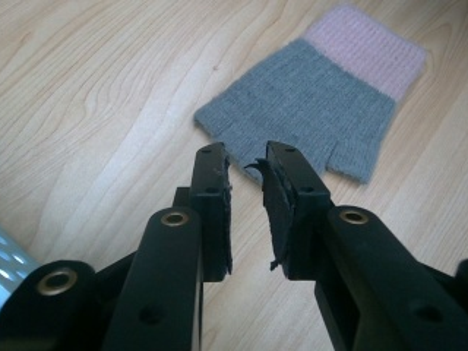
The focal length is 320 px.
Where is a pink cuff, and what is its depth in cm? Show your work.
Position in the image: (373, 54)
Edge pixels: (320, 20), (416, 78)
Size in pixels = sqrt((416 - 320)^2 + (78 - 20)^2) = 112 px
Actual size ≈ 8.7 cm
Depth = focal length * actual size / size in pixels = 320 * 8.7 / 112 = 24.9 cm
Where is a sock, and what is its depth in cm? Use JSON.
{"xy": [315, 98], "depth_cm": 22.3}
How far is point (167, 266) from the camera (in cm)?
6.2
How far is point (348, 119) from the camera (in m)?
0.221
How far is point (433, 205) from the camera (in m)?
0.206
